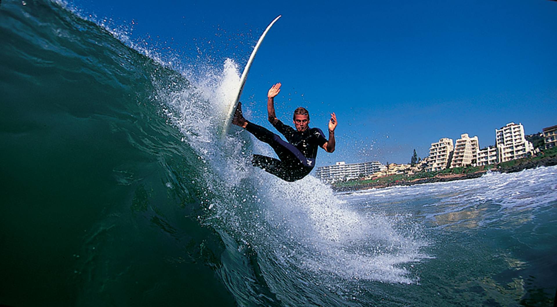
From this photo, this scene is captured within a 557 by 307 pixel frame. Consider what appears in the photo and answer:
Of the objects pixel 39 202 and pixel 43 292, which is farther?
pixel 39 202

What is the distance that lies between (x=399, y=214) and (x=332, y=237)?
21.8 feet

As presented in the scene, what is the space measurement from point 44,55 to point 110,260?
3479 mm

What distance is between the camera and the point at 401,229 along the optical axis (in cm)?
829

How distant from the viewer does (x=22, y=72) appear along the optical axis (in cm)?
356

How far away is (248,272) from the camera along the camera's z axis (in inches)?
153

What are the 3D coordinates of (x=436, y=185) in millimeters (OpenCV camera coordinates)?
(23635, 4805, 41781)

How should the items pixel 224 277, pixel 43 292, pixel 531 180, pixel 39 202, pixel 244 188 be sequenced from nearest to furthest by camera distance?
1. pixel 43 292
2. pixel 39 202
3. pixel 224 277
4. pixel 244 188
5. pixel 531 180

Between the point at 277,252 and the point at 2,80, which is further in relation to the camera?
the point at 277,252

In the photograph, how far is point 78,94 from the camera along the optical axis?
4039 millimetres

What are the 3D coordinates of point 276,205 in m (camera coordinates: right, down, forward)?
(-0.04, 1.35, 7.32)

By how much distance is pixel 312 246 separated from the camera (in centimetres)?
595

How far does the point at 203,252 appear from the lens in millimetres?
3422

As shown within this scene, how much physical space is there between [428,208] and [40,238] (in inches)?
565

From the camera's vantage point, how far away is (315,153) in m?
4.89

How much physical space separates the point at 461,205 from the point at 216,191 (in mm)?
12236

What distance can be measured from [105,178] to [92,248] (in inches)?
40.6

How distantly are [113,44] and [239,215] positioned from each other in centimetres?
457

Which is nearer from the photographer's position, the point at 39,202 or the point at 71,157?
the point at 39,202

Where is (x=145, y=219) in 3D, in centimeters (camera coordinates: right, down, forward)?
(-158, 78, 332)

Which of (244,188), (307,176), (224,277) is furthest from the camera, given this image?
(307,176)

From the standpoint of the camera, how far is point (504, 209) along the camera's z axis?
9266 mm

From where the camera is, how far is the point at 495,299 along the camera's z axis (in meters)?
3.33
